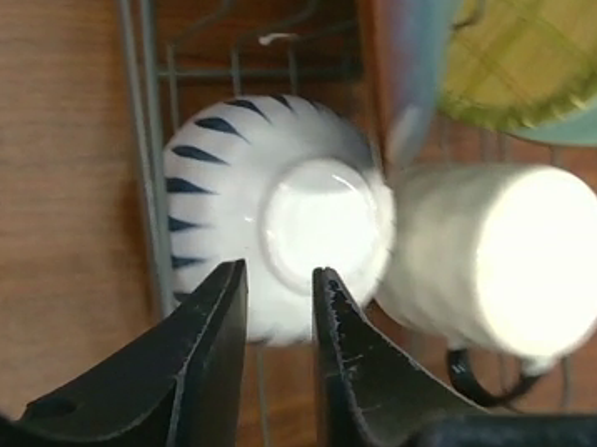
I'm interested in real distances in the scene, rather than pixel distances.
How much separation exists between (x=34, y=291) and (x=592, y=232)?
0.800 ft

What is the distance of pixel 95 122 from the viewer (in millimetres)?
289

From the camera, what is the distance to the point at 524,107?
0.889 ft

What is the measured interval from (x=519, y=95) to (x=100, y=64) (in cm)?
18.5

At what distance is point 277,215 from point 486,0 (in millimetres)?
145

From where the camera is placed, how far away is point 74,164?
0.286 meters

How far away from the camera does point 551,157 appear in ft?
1.380

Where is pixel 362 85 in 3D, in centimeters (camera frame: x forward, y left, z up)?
(35.1, -3.5, 7.6)

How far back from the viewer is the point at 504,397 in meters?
0.320

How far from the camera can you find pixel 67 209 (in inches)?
11.29

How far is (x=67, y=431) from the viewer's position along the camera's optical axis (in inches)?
2.52

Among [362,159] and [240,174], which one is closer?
[240,174]

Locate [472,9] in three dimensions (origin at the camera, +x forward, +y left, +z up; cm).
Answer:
(29.8, -8.2, 10.1)

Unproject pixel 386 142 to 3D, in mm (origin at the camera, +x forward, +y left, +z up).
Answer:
(182, -25, 23)

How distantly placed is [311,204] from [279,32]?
0.117m

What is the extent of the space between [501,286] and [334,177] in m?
0.081

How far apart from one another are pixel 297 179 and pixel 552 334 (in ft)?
0.421

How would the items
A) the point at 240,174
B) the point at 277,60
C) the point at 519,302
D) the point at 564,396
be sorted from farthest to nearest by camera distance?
the point at 564,396, the point at 277,60, the point at 519,302, the point at 240,174

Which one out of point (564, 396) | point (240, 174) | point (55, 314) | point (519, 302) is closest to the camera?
point (240, 174)

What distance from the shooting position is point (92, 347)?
29.6 cm

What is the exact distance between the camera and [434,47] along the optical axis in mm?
166

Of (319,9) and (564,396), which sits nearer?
(319,9)
